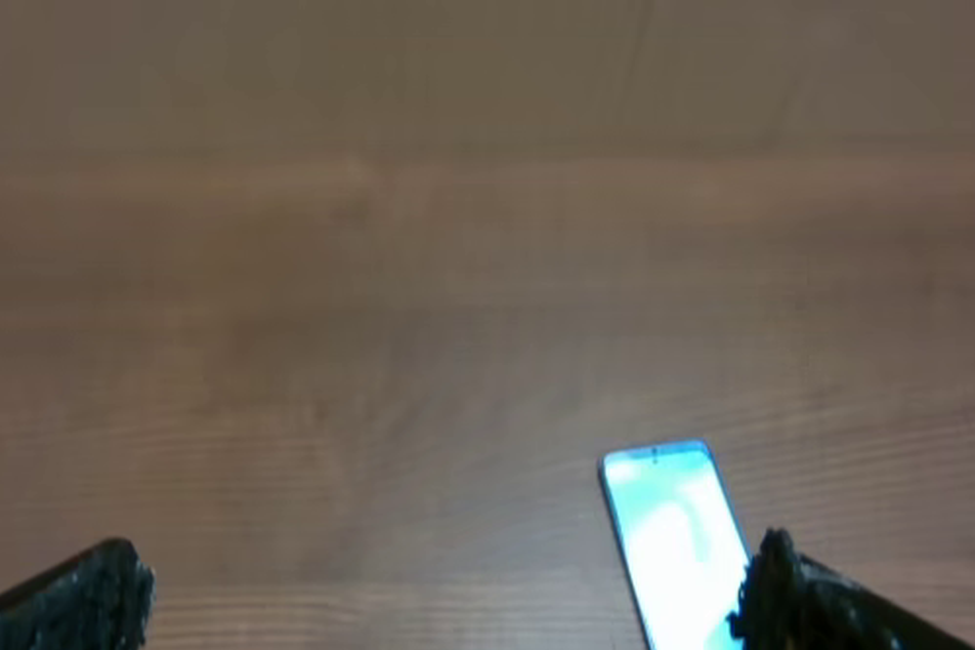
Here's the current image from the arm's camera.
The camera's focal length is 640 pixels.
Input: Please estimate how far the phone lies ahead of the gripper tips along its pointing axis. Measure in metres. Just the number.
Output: 0.232
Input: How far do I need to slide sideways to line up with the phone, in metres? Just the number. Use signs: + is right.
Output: 0.141
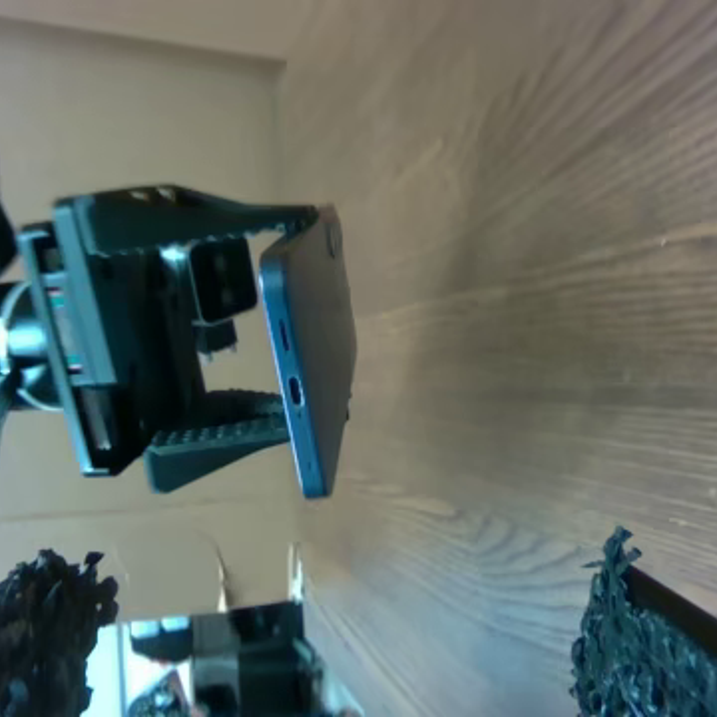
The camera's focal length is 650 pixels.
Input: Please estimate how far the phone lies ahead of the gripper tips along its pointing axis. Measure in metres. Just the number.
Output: 0.090
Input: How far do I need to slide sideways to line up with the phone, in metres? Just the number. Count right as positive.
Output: -0.014
